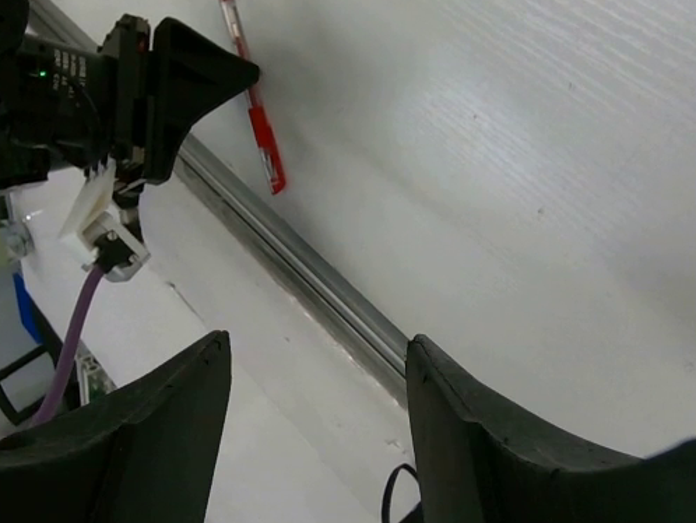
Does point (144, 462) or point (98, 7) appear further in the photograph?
point (98, 7)

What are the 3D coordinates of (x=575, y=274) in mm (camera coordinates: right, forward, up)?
(116, 282, -7)

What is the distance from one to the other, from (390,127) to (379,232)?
2.80 inches

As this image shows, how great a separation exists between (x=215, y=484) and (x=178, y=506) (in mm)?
699

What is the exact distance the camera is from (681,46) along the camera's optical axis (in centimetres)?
22.0

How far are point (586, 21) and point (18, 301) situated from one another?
300.9 cm

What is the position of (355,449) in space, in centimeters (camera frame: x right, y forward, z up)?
(0.6, 46.7, -16.1)

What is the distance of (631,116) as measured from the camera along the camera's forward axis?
240mm

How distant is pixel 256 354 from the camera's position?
0.531 meters

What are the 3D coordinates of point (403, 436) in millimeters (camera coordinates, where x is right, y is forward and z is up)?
(42, 415, -134)

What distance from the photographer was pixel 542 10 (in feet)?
0.822

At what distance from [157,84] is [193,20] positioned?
13.1 cm

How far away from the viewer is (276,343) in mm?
497

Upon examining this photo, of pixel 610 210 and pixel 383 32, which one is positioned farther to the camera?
pixel 383 32

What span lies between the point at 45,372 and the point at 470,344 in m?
1.789

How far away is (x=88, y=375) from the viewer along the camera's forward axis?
0.903m

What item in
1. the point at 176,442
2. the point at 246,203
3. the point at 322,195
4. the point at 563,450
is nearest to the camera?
the point at 563,450

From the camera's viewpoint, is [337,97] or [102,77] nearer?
[102,77]

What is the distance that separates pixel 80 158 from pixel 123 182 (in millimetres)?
31

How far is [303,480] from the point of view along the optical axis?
0.556 metres

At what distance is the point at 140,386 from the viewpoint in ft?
0.335

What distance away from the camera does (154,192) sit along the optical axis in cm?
55.9

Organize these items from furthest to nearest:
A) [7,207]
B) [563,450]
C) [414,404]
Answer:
[7,207]
[414,404]
[563,450]
